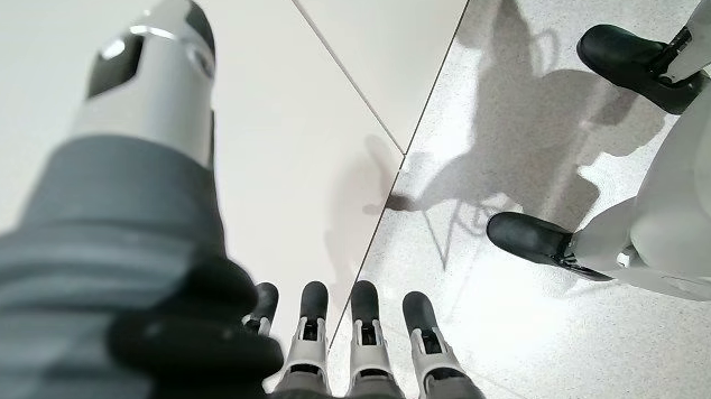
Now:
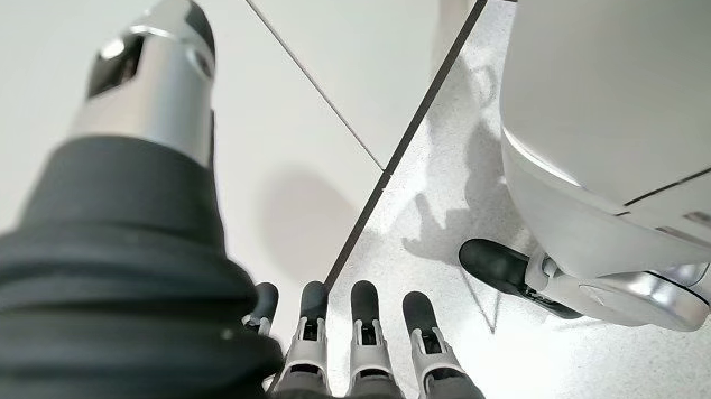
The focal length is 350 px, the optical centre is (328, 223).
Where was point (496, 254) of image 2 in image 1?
[526, 227]
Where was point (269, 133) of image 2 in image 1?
[317, 149]
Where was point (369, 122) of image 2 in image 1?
[396, 110]
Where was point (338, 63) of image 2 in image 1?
[374, 56]
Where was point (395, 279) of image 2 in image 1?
[423, 261]
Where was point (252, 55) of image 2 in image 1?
[305, 71]
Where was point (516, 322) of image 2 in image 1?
[549, 289]
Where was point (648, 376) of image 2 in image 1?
[677, 324]
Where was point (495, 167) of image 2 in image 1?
[514, 136]
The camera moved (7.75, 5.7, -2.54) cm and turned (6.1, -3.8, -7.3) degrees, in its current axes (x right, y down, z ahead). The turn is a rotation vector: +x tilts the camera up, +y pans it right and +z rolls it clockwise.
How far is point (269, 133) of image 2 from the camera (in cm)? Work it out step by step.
In image 1: (317, 149)
Lens distortion: small
Without the rotation = (317, 149) rotated by (-6.1, 3.8, 7.3) degrees = (347, 188)
Disparity in x = 347 − 269 = 78 px
Pixels from centre = 347 − 328 = 19 px
Depth = (focal length × move right − pixels from centre × move ahead) ÷ disparity = (350 × 7.75 − 19 × (-2.54)) ÷ 78 = (2712.5 − (-48.26)) ÷ 78 = 2760.76 ÷ 78 = 35.4 cm
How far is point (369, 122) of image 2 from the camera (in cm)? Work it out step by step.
In image 1: (396, 110)
Lens distortion: small
Without the rotation = (396, 110) rotated by (-6.1, 3.8, 7.3) degrees = (430, 159)
Disparity in x = 430 − 369 = 61 px
Pixels from centre = 430 − 328 = 102 px
Depth = (focal length × move right − pixels from centre × move ahead) ÷ disparity = (350 × 7.75 − 102 × (-2.54)) ÷ 61 = (2712.5 − (-259.08)) ÷ 61 = 2971.58 ÷ 61 = 48.7 cm
